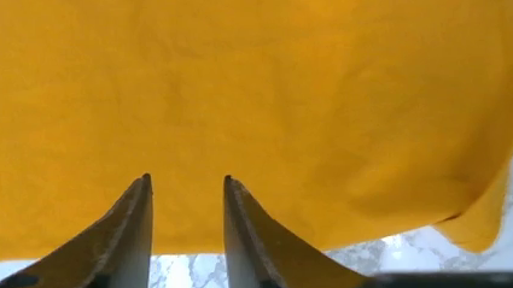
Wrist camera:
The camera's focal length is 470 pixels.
For the yellow cloth at x=54, y=17, what's the left/right correction for the gripper? No need to be exact. Write numbers in words.
seven centimetres left
Does the TCP fall short of the yellow cloth at x=54, y=17 after 7 centimetres along its heading? (Y/N)
Y
